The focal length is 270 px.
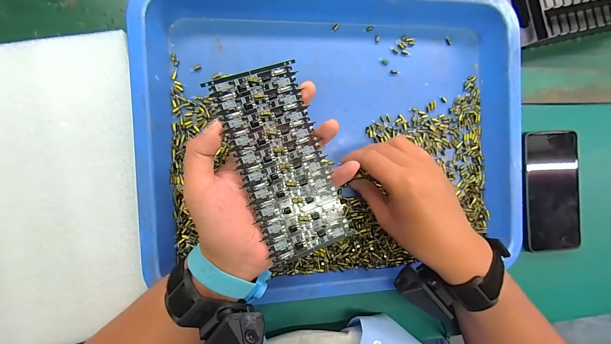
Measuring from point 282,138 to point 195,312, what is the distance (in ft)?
0.529

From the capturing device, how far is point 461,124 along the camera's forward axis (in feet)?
1.168

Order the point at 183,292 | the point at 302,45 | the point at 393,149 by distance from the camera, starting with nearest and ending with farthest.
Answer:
1. the point at 183,292
2. the point at 393,149
3. the point at 302,45

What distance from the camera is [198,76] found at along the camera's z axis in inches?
12.20

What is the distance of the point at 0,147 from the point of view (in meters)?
0.282

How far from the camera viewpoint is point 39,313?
280mm

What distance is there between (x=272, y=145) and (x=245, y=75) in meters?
0.064

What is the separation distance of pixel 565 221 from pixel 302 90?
1.327ft

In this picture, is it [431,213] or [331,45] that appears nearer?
[431,213]

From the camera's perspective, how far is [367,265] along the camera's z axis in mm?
326

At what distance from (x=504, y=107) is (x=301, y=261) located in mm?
310

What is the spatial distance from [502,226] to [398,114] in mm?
192

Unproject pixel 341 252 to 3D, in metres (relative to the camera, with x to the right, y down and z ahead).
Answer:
(0.043, 0.097, 0.328)

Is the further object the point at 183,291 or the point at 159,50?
the point at 159,50

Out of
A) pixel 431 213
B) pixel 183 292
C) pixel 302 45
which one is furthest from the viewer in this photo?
pixel 302 45

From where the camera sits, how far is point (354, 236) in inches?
13.11

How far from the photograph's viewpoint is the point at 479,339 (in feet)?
1.079

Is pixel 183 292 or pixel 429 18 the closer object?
pixel 183 292

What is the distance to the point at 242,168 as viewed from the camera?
23.1 cm

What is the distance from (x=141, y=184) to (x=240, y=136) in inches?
4.95

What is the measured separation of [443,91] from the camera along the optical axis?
353 mm

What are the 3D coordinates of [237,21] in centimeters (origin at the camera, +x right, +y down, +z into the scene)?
(-7.7, -17.0, 30.9)

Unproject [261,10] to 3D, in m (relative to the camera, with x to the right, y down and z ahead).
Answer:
(-0.050, -0.182, 0.310)
